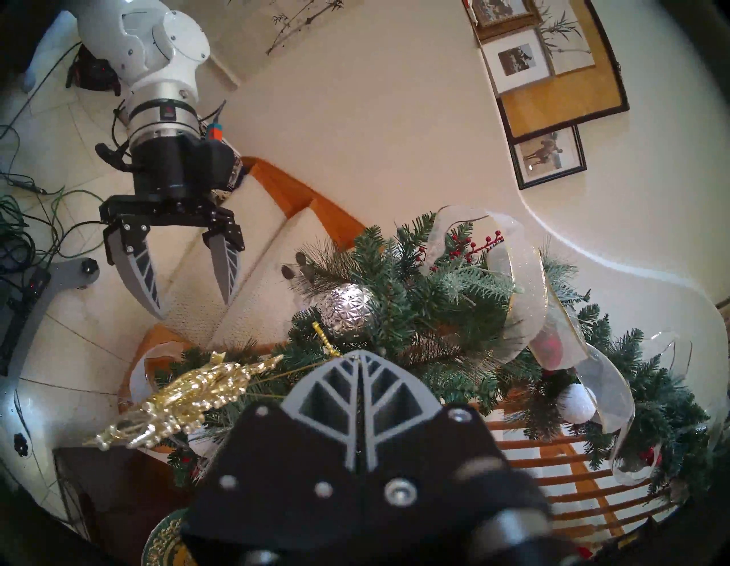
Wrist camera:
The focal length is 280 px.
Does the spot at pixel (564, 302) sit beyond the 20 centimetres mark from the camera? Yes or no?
yes
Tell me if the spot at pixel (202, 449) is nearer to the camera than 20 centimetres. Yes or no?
no
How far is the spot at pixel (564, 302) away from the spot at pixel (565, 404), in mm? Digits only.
175
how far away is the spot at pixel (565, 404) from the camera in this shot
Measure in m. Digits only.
0.420
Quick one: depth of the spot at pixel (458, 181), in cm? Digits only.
144.7
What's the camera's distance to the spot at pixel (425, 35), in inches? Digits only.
39.6
